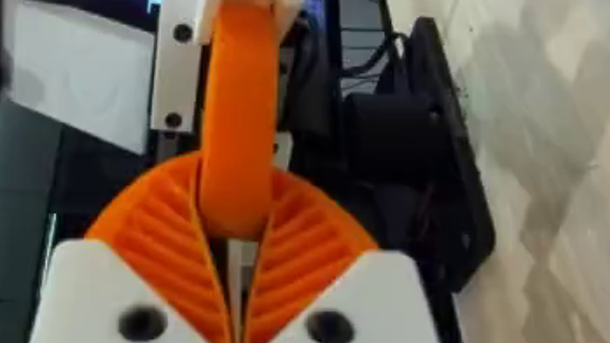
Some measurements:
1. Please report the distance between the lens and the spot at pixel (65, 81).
Depth: 310 millimetres.
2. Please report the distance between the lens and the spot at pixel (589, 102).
Depth: 304 millimetres.
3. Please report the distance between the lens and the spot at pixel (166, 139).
Depth: 292 millimetres.
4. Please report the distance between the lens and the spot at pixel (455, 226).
Depth: 411 millimetres.
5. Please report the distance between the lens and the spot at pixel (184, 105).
Depth: 278 millimetres.
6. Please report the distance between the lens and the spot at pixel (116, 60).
Depth: 300 millimetres.
